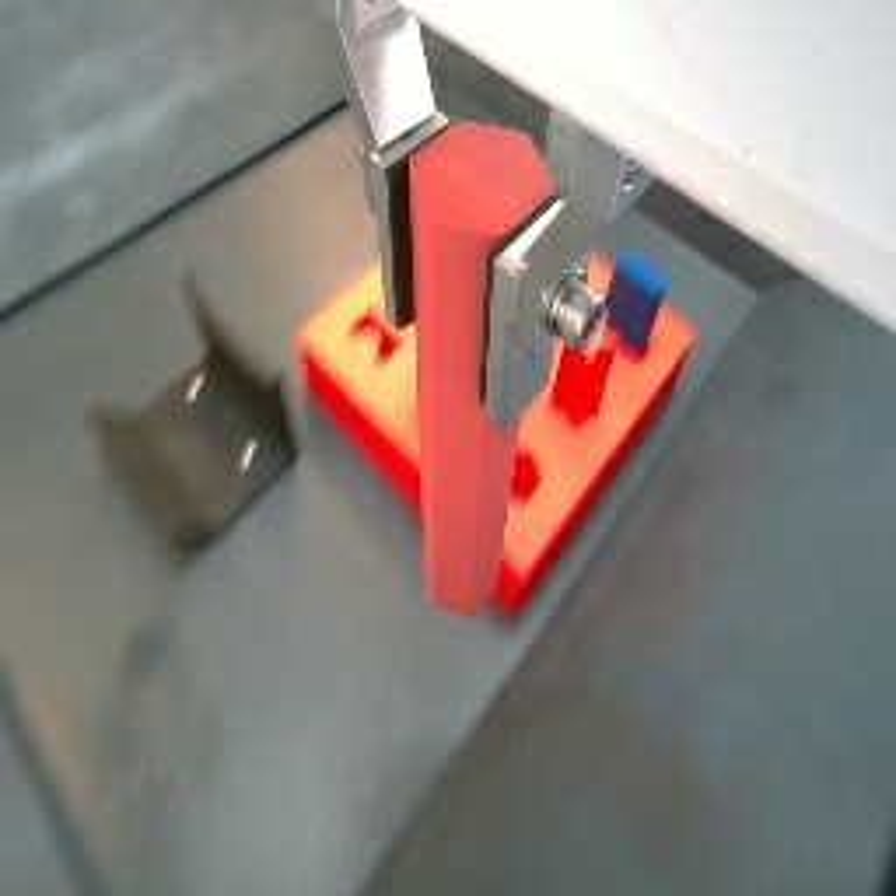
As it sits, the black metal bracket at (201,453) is 0.049 meters tall.
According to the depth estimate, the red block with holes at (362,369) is 0.417 meters from the camera.
